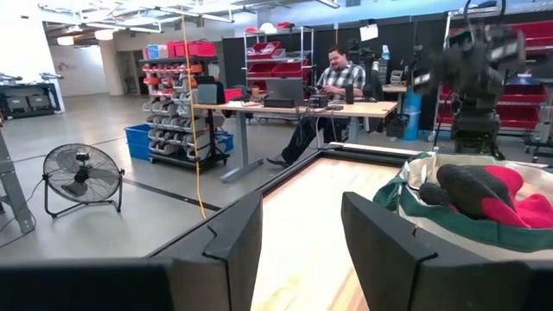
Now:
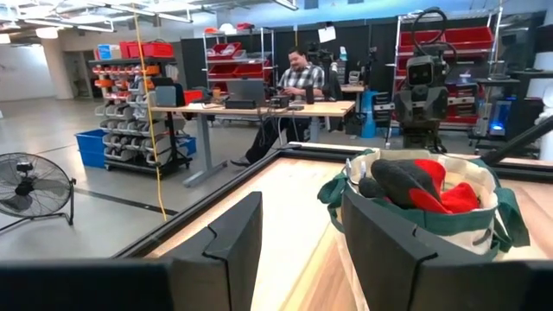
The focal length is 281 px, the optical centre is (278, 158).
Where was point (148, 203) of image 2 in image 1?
[187, 196]
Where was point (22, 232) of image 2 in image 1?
[78, 216]
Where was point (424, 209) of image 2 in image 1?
[498, 221]
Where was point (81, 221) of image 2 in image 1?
[128, 209]
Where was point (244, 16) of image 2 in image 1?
[285, 15]
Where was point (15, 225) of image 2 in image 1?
[72, 208]
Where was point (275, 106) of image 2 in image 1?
[313, 106]
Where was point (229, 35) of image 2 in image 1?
[269, 34]
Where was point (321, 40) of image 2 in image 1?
[363, 38]
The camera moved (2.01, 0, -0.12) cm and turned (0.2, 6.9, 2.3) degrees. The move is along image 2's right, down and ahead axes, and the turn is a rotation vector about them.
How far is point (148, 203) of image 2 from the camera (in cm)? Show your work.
In image 1: (187, 196)
Lens distortion: small
With the camera's turn undone = (187, 196) rotated by (-0.2, -6.9, -2.3) degrees = (150, 203)
Parallax in x = 150 - 148 = 2 px, too small to triangulate
Estimated depth: about 248.0 cm
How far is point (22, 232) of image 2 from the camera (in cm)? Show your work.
In image 1: (78, 216)
Lens distortion: small
With the camera's turn undone = (78, 216) rotated by (-0.2, -6.9, -2.3) degrees = (25, 233)
Parallax in x = 25 - 22 = 3 px, too small to triangulate
Estimated depth: about 207.1 cm
